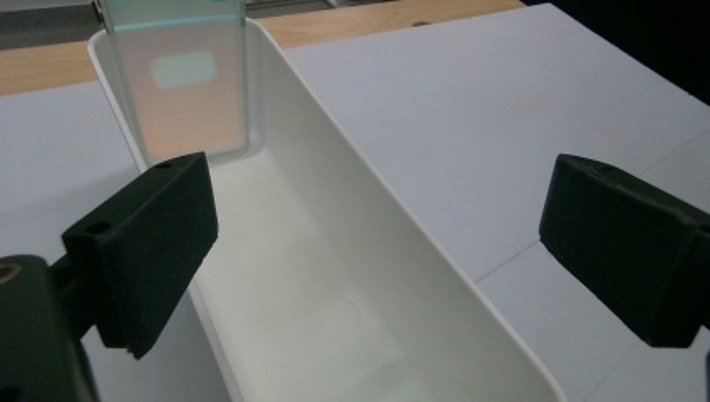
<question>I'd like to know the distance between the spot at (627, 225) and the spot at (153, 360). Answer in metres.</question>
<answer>Just about 0.216 m.</answer>
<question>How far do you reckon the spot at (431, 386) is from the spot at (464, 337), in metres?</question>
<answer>About 0.059 m apart.</answer>
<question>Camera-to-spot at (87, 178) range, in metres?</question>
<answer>The depth is 0.249 m.</answer>
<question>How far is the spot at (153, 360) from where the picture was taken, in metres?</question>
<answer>Its depth is about 0.191 m.</answer>
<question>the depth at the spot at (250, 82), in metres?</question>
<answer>Approximately 0.260 m.</answer>
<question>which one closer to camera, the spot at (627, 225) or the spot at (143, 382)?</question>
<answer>The spot at (627, 225) is in front.</answer>
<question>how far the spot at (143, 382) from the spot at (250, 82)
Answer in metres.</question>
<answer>Roughly 0.196 m.</answer>
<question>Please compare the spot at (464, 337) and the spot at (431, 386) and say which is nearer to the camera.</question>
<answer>The spot at (464, 337) is closer to the camera.</answer>
